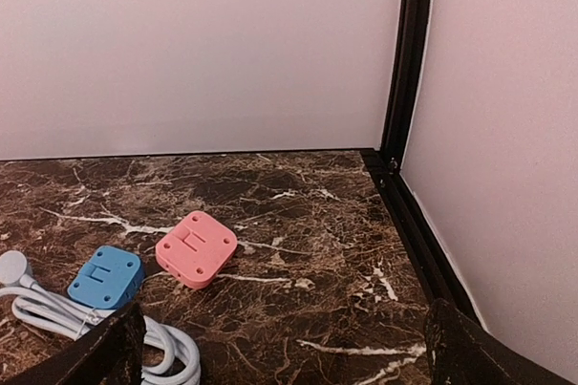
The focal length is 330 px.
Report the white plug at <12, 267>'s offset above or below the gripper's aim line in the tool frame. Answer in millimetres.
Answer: Down: 94 mm
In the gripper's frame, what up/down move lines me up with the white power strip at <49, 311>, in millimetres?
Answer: Down: 107 mm
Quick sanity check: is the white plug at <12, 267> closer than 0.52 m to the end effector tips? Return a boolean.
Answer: True
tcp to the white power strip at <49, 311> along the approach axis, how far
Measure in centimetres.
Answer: Around 5.9 cm
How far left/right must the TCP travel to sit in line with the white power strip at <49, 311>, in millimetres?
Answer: Left: 187 mm
